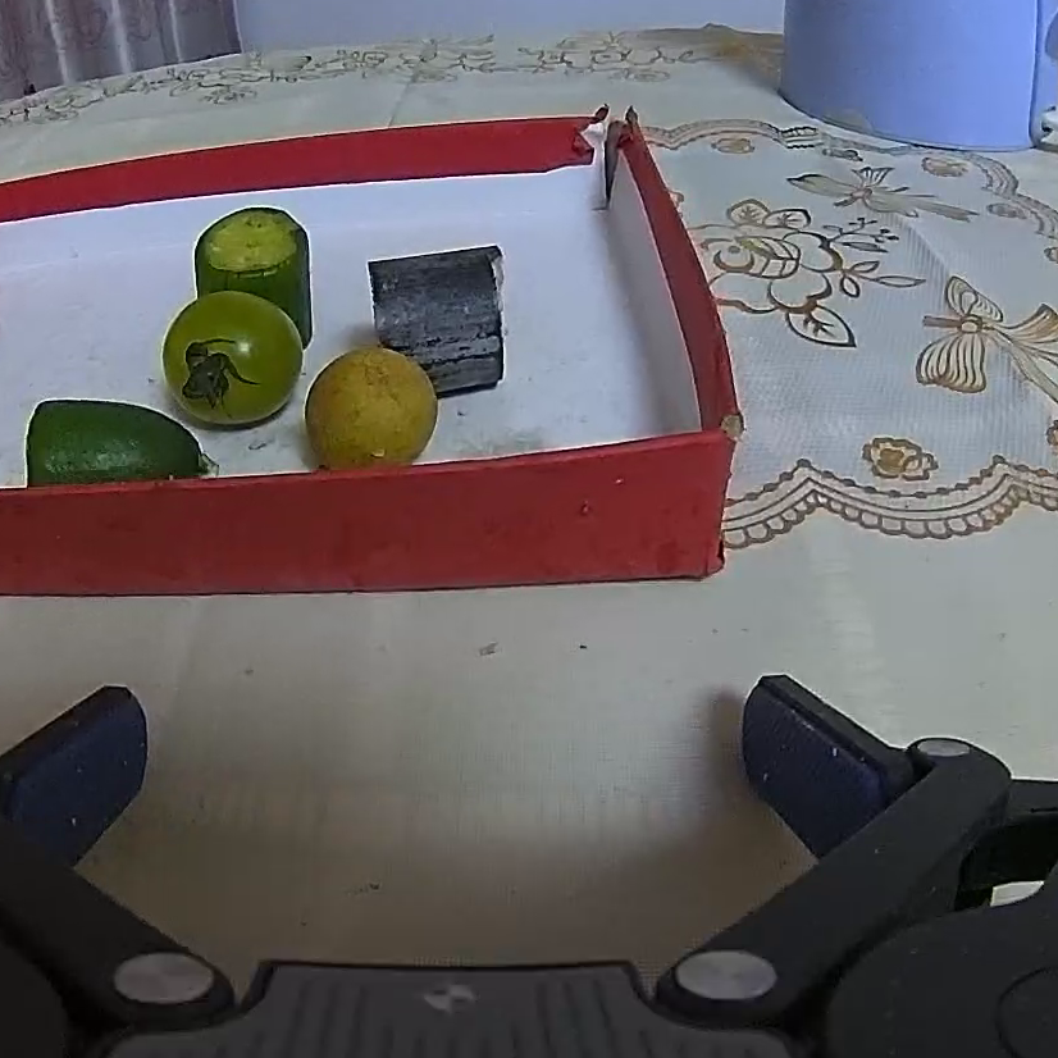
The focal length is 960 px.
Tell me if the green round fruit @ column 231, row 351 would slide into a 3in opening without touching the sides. Yes
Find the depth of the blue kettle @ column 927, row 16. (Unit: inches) 14.7in
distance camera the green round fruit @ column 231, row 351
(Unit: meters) 0.219m
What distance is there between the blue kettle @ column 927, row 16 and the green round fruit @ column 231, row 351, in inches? 14.3in
